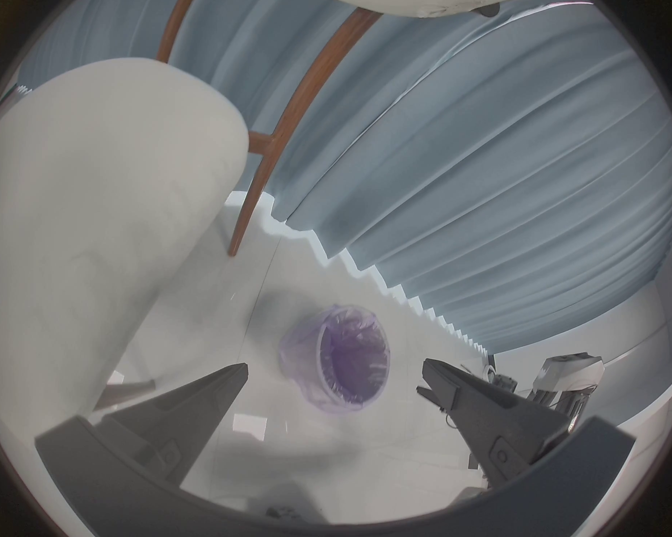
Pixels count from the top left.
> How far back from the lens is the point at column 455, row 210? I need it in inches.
21.4 in or so.
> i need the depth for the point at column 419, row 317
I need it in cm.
The point at column 419, row 317 sits about 112.7 cm away.
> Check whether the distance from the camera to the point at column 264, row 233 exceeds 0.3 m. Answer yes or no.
Yes.
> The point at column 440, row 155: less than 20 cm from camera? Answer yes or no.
No.
